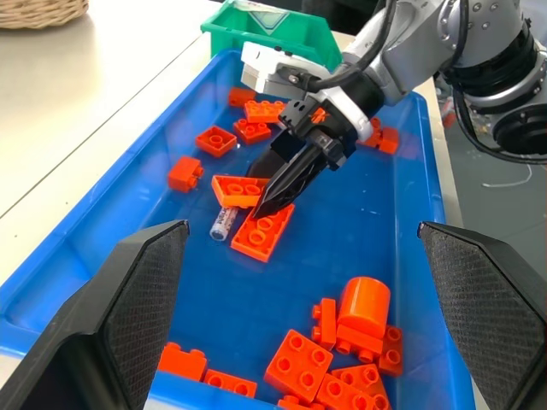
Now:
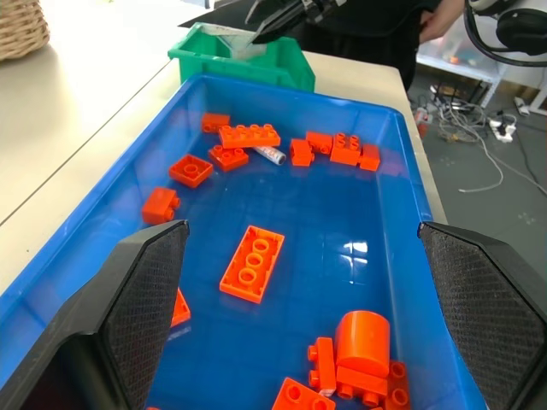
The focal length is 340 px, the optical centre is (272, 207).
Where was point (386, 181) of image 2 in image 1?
[403, 164]
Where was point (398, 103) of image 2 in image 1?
[423, 88]
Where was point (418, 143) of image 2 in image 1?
[439, 130]
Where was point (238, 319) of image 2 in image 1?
[251, 277]
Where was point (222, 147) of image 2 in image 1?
[246, 121]
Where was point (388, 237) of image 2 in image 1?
[398, 216]
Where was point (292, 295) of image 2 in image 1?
[302, 260]
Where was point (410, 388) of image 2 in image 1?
[404, 350]
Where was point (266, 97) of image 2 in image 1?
hidden
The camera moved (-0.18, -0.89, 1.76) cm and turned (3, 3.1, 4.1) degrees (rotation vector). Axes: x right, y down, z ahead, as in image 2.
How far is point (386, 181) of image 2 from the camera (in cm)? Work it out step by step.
In image 1: (403, 164)
Lens distortion: small
Without the rotation = (403, 164) rotated by (-3, -3.1, -4.1) degrees = (379, 174)
Parallax in x = 379 - 386 = -7 px, too small to triangulate
Depth ≈ 32.0 cm
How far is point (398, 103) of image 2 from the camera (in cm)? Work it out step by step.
In image 1: (423, 88)
Lens distortion: small
Without the rotation = (423, 88) rotated by (-3, -3.1, -4.1) degrees = (391, 101)
Parallax in x = 391 - 398 = -7 px, too small to triangulate
Depth ≈ 54.5 cm
